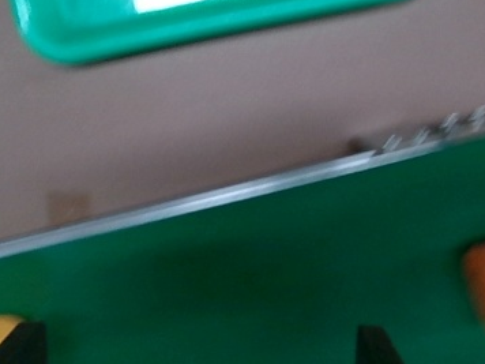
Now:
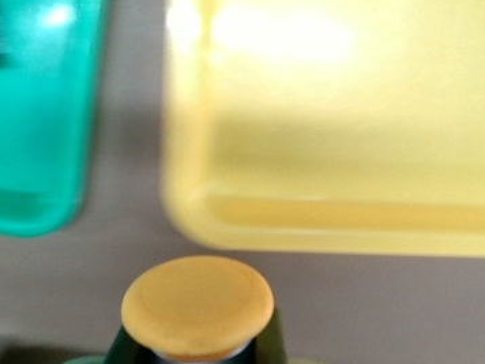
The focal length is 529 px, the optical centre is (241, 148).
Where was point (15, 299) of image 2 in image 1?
[402, 80]
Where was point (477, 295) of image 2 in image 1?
out of view
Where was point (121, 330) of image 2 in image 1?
on the gripper
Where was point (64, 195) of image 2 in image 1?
out of view
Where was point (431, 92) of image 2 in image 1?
out of view
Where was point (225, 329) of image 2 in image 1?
out of view
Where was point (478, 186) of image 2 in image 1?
out of view
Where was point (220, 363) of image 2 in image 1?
out of view
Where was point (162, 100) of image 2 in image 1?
out of view
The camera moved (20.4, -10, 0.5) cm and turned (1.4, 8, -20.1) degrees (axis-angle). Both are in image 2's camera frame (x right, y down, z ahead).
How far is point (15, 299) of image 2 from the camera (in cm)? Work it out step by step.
In image 1: (402, 80)
Lens distortion: small
With the camera's turn undone = (402, 80) rotated by (-1.4, -8, 20.1) degrees = (336, 140)
Parallax in x = 336 - 15 = 321 px
Pixels from centre = 336 - 241 = 95 px
Depth = (focal length × move right - pixels from centre × move ahead) / parallax = (529 × 20.4 - 95 × 0.5) / 321 = (10791.6 - 47.5) / 321 = 10744.1 / 321 = 33.5 cm
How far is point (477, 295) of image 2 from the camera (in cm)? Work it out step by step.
In image 1: out of view, so can't triangulate
Depth by eye ≈ 34.5 cm
